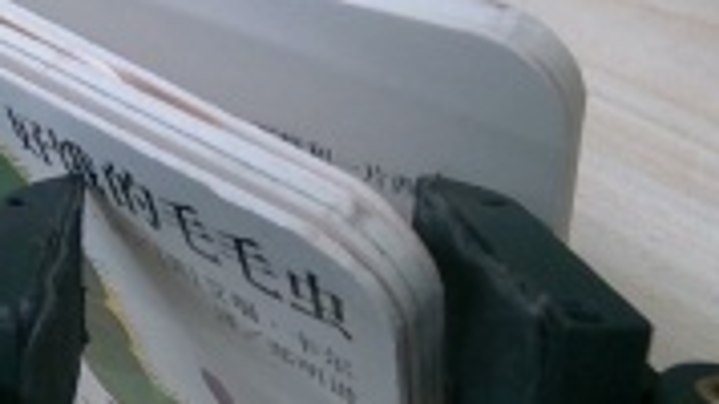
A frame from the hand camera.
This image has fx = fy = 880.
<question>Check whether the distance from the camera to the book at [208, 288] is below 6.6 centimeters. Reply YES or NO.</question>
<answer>NO</answer>
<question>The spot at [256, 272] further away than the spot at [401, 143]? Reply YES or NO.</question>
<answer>NO</answer>
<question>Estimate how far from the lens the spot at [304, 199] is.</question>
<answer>8.0 centimeters</answer>
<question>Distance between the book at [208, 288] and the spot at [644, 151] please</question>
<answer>14.3 centimeters</answer>
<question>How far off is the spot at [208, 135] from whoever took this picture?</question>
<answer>8.7 centimeters</answer>
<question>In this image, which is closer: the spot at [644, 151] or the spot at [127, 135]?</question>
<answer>The spot at [127, 135]</answer>
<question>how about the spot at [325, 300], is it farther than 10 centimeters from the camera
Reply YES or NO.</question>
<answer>NO</answer>
